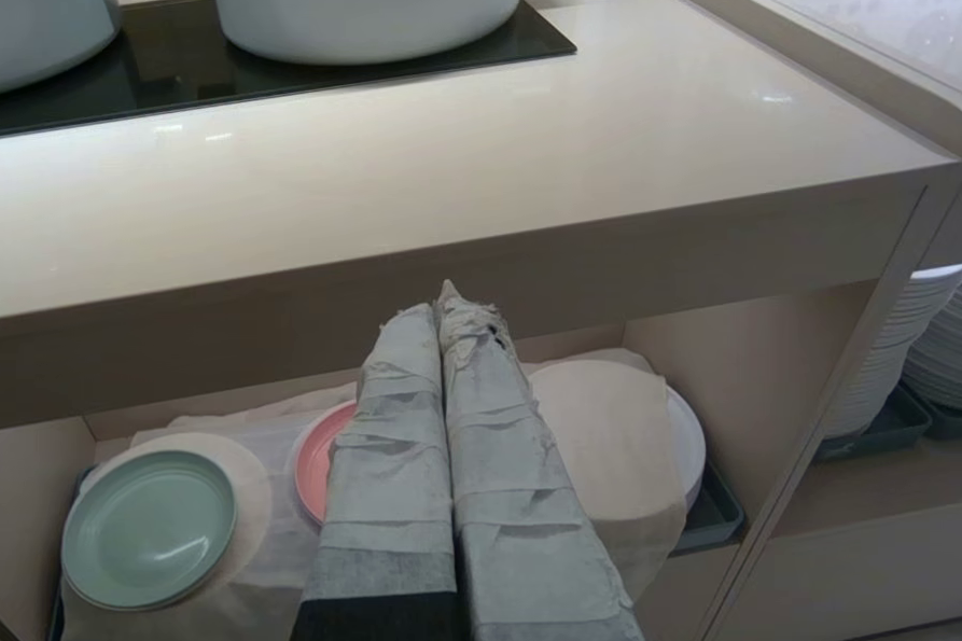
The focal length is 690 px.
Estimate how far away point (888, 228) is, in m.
0.491
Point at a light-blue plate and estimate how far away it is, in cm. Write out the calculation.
Location: (150, 521)
Edge pixels: (65, 530), (233, 530)
Apparent size = 233 - 65 = 168 px
Physical size ≈ 18.9 cm
Depth = focal length * physical size / apparent size = 690 * 18.9 / 168 = 77.6 cm
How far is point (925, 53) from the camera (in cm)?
58.5
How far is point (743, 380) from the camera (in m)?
0.742
